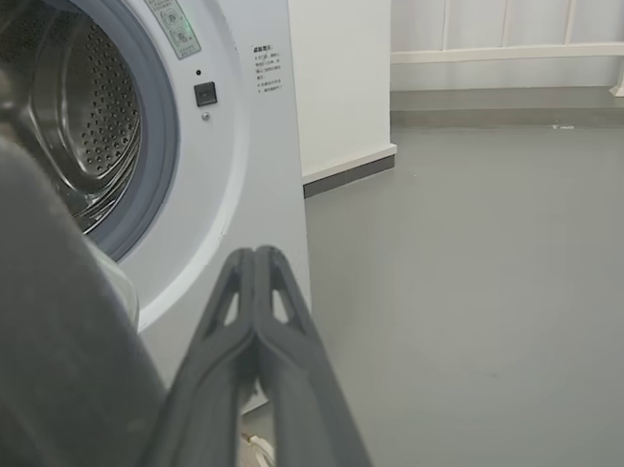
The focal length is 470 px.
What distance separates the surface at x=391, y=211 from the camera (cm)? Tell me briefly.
Looks like 122.7 cm.
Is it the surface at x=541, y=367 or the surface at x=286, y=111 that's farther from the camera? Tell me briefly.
The surface at x=541, y=367, I'd say.
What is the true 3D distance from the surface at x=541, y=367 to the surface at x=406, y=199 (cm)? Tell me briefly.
Close to 60.9 cm.
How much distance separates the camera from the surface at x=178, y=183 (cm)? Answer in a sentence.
I'd say 49.8 cm.
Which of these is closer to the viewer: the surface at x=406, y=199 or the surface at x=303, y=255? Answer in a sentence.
The surface at x=303, y=255 is the nearer one.
